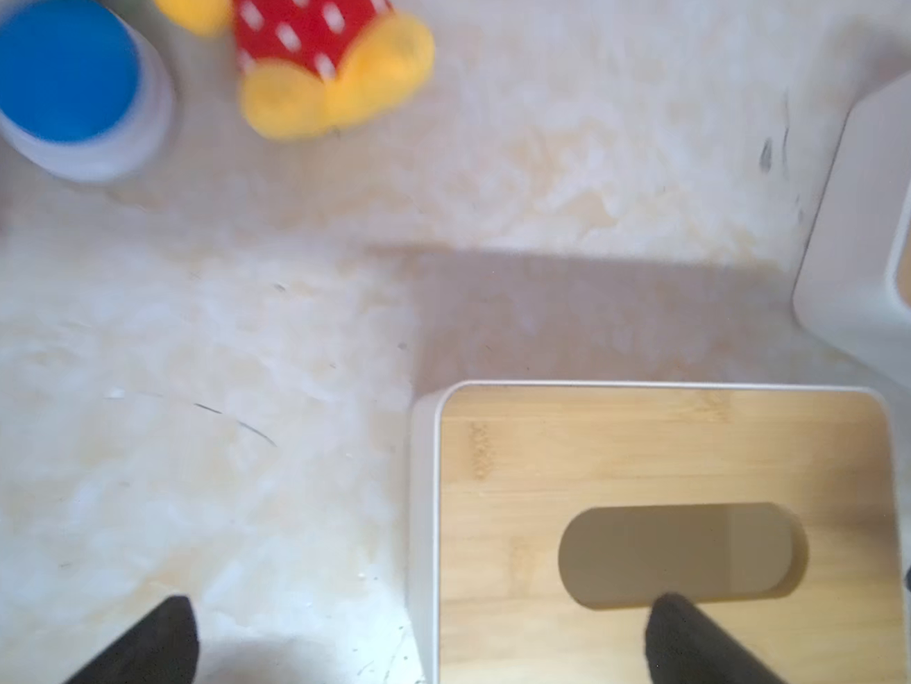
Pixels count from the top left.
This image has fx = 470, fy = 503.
Find which of the blue disc and the yellow plush toy is closer to the robot's fingertips.
=> the yellow plush toy
